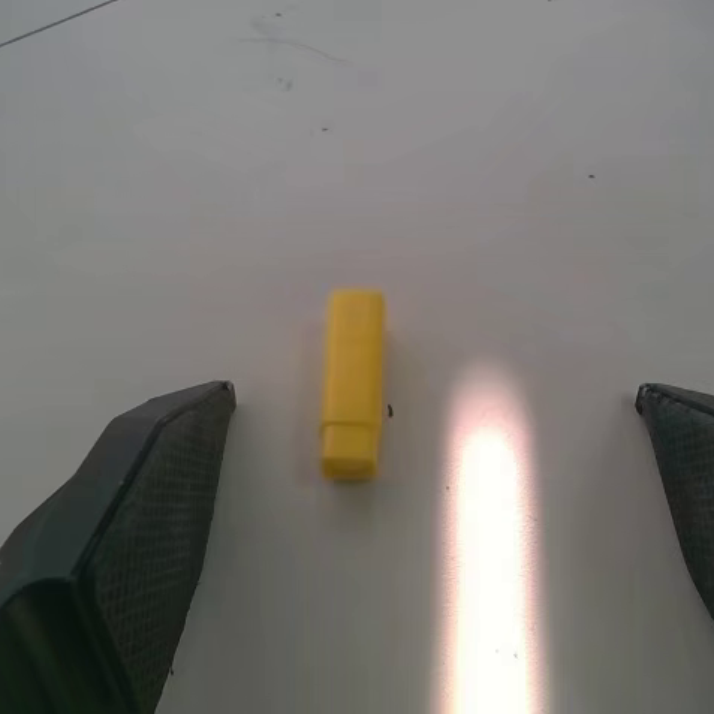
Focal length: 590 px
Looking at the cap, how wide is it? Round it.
Approximately 1cm.
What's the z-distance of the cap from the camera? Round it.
Looks like 10cm.
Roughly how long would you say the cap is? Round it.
My estimate is 3cm.
